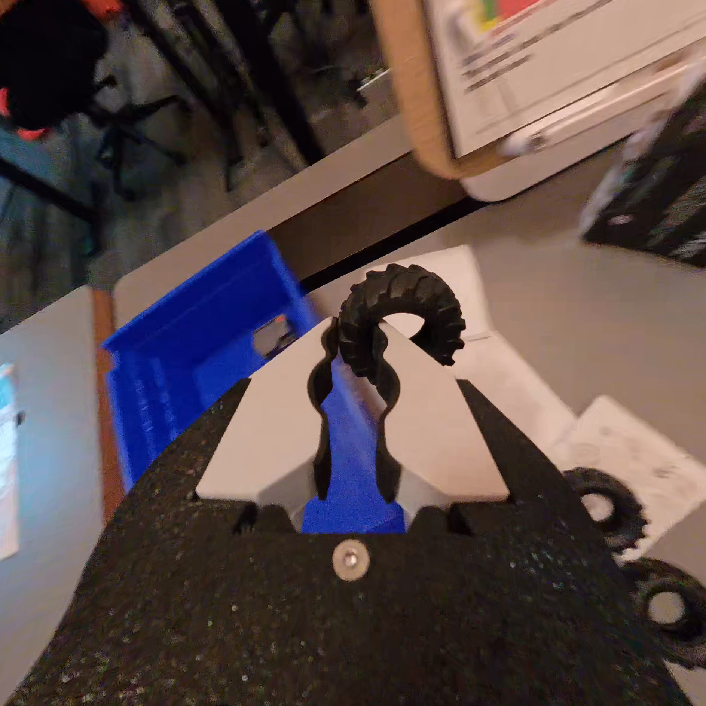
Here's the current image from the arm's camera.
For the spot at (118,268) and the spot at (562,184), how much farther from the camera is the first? About 1.28 m.
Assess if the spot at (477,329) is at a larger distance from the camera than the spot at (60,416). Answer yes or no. No.
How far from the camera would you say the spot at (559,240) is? About 0.29 m.
